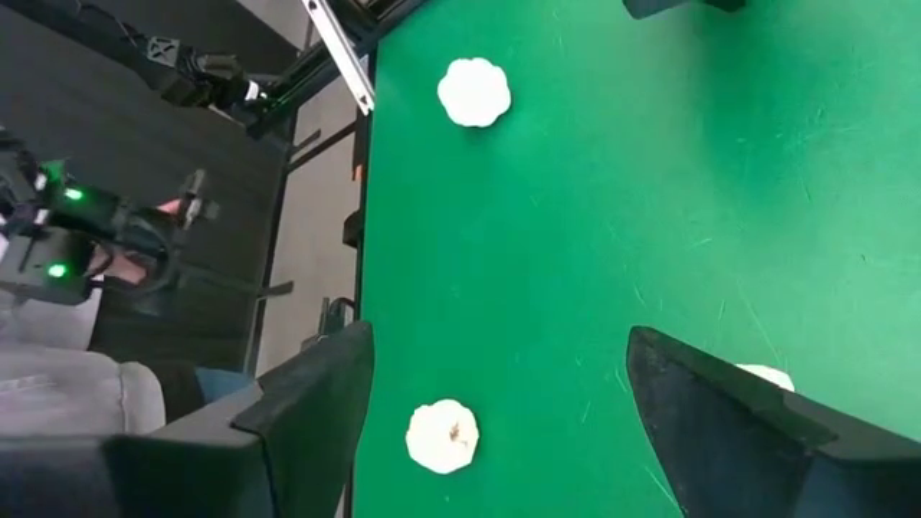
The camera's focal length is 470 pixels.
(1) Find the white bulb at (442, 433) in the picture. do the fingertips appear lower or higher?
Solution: Higher
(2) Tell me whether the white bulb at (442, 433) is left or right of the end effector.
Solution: left
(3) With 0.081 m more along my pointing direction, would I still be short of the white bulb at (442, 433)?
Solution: Yes
